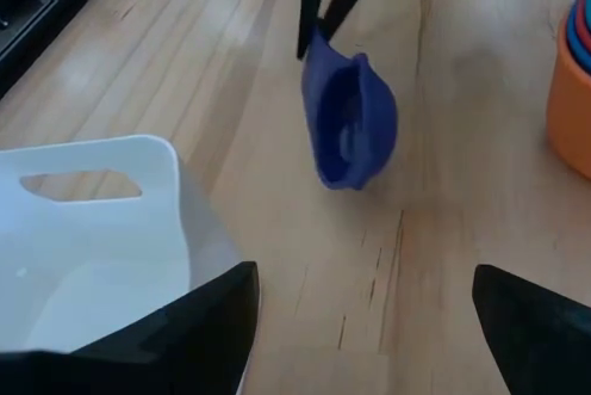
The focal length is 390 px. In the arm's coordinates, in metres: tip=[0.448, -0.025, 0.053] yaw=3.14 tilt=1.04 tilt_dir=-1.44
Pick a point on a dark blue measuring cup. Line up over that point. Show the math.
Dark blue measuring cup: pixel (349, 113)
Spot straight below the gripper: (398, 348)
Error right in the image: about -0.006 m
Error up in the image: about 0.082 m
Image right, in the arm's axes = (cos(yaw), sin(yaw)) = (cos(3.14), sin(3.14)) = (-1.000, 0.002)
Image up, in the arm's axes = (-sin(yaw), cos(yaw)) = (-0.002, -1.000)
Move = error right * image right + error up * image up = -0.006 * (-1.000, 0.002) + 0.082 * (-0.002, -1.000) = (0.006, -0.082) m
Goal = tip + move = (0.448, -0.025) + (0.006, -0.082) = (0.454, -0.107) m
Length of the move = sqrt(0.006^2 + (-0.082)^2) = 0.082 m
Already lined up (within 0.02 m)? 0.082 >= 0.02, so no
